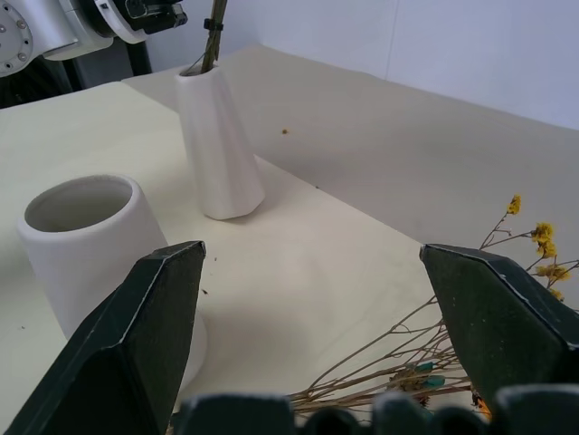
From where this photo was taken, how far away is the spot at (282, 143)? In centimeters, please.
Maybe 51.9 centimeters.
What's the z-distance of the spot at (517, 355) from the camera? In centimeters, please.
Somewhere near 6.6 centimeters.
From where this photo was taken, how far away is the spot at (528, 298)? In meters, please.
Depth: 0.065 meters.
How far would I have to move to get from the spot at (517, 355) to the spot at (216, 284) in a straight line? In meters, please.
Just about 0.273 meters.
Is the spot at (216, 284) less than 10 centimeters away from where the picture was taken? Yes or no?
No
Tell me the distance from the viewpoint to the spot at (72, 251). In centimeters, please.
15.6 centimeters, roughly.
